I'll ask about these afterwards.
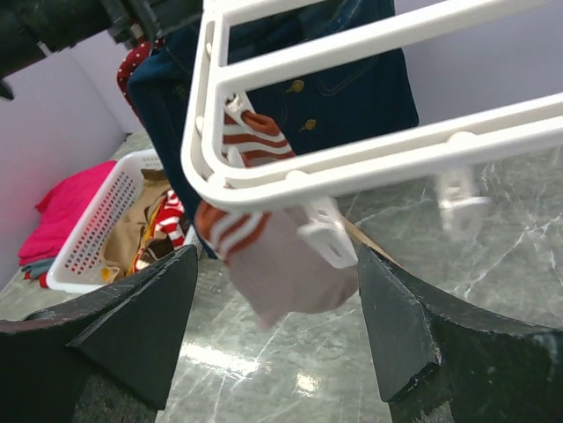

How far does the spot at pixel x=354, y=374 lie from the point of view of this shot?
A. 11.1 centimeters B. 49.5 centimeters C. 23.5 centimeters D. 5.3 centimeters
B
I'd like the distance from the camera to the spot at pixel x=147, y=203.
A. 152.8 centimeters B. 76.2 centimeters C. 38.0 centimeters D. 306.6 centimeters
B
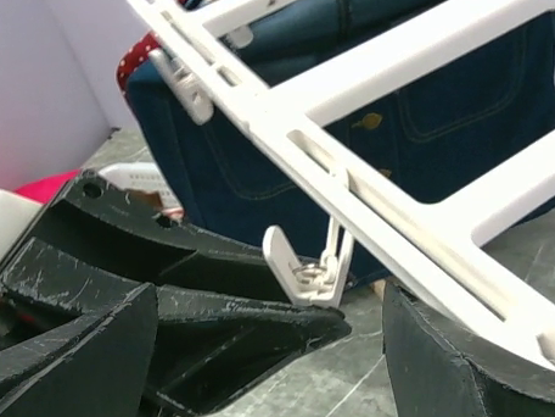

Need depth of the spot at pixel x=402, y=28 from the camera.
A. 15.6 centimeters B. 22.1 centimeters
B
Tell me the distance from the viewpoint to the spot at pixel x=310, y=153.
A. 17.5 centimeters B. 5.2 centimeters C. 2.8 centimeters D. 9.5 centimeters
A
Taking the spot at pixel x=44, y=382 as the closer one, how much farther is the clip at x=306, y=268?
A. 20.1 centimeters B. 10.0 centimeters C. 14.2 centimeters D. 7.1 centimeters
B
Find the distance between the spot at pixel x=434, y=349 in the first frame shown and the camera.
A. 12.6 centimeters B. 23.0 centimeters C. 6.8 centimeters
C
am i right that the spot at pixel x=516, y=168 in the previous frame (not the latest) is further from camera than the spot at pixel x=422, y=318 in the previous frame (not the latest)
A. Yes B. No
A
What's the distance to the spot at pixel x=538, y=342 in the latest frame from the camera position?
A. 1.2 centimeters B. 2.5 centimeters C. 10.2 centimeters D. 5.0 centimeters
C
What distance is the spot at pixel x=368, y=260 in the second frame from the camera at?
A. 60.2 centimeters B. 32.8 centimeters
A
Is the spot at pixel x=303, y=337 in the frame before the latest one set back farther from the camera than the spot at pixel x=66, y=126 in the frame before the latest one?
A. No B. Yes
A
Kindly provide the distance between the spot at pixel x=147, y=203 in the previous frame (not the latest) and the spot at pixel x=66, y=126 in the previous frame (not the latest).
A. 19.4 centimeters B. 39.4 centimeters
B
